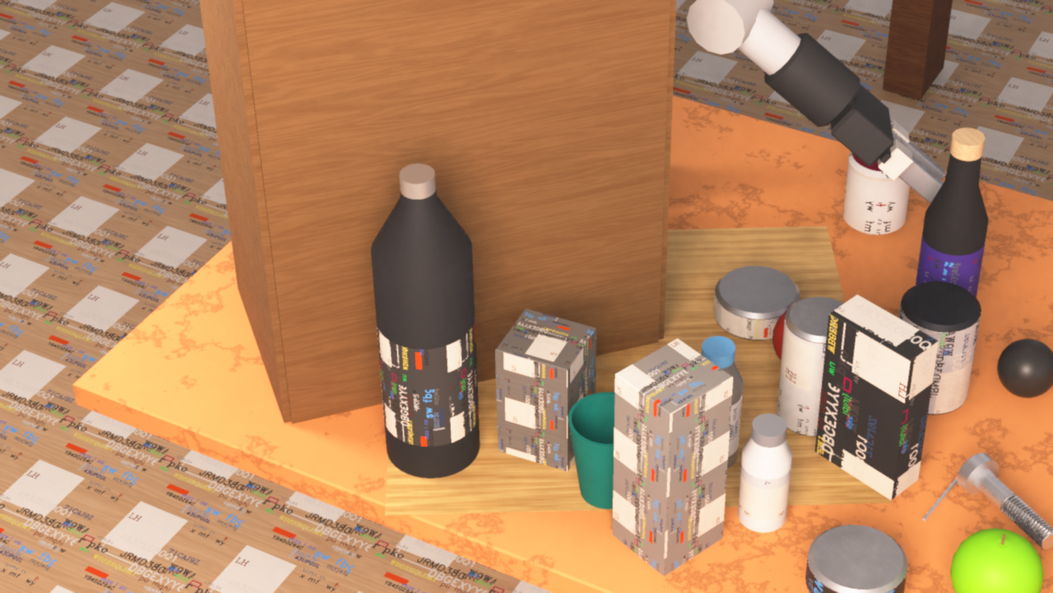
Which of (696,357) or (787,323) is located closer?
(696,357)

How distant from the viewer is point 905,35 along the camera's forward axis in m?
3.428

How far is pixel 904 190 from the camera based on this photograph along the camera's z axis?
209.0 cm

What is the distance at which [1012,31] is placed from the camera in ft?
12.026

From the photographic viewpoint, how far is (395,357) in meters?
1.759

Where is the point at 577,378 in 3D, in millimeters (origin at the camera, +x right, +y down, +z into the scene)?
(46, 74, 1798)

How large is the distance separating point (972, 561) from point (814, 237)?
0.542 metres

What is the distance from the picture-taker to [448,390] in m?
1.777

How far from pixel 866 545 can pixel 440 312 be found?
41.8 centimetres

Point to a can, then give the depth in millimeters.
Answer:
(953, 333), 1829 millimeters

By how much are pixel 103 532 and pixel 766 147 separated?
1.063m

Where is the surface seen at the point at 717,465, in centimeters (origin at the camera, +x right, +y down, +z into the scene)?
(16.4, 14.5, 170.6)

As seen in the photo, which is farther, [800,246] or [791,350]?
[800,246]

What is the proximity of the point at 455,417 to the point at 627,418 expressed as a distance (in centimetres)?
19.6

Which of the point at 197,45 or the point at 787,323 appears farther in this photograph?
the point at 197,45

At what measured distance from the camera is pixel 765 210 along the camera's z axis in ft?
7.085

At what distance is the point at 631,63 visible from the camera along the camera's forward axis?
5.815 feet

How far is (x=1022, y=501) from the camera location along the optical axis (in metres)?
1.767
